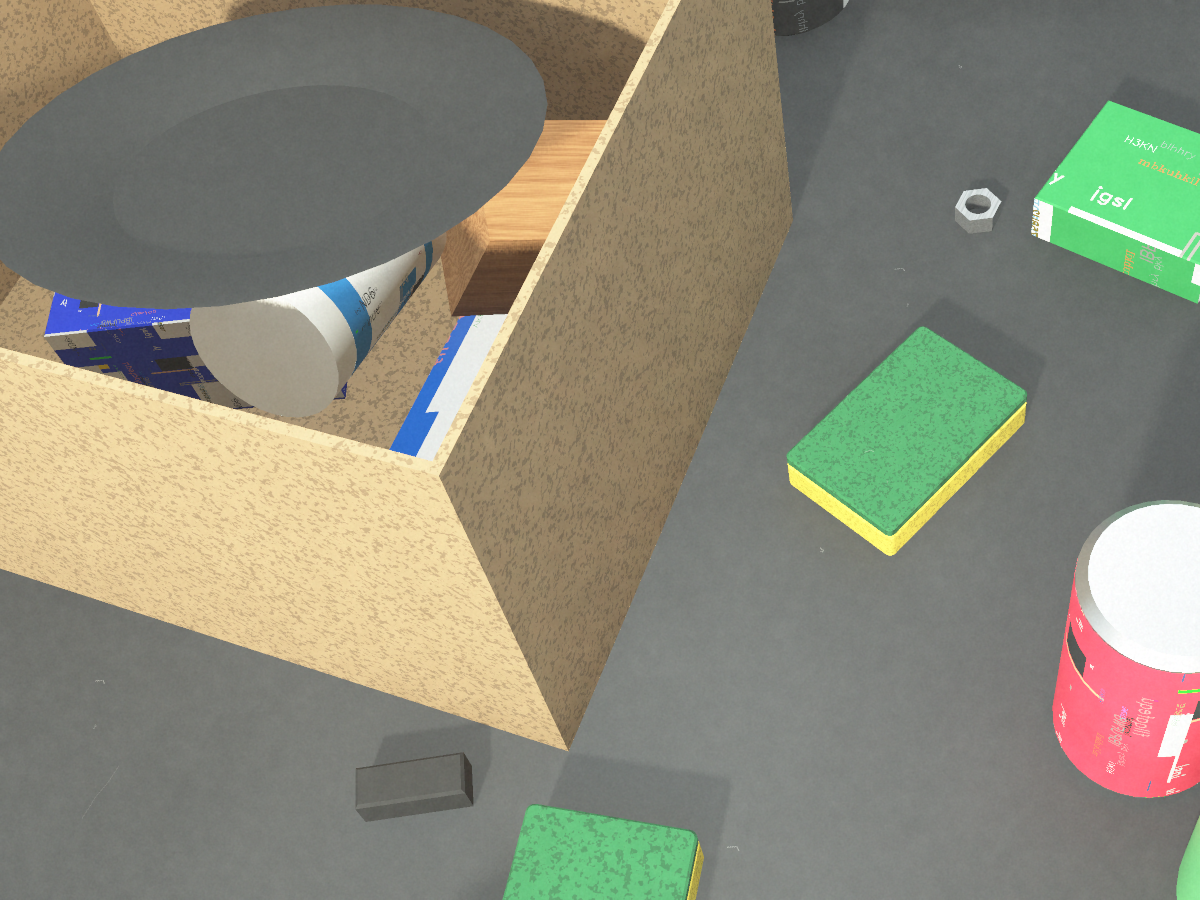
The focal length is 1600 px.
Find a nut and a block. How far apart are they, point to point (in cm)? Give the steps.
Nut: pixel (975, 202), depth ≈ 79.3 cm
Block: pixel (413, 787), depth ≈ 65.9 cm
Difference across the image ≈ 37.0 cm
Depth difference = 79.3 − 65.9 = 13.4 cm
Distance = √(difference across the image² + depth difference²) = √(37.0² + 13.4²) = 39.4 cm
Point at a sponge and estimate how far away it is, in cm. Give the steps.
Location: (906, 439)
Edges: (831, 513), (980, 362)
Size in the image = √((980 − 831)² + (513 − 362)²) = 212 px
Actual size ≈ 9.7 cm
Distance from the camera = focal length × actual size ÷ size in the image = 1600 × 9.7 ÷ 212 = 73.2 cm
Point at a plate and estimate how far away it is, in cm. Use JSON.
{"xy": [266, 156], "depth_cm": 66.4}
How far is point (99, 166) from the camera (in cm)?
66.7
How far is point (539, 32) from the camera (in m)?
0.76
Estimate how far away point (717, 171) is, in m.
0.68
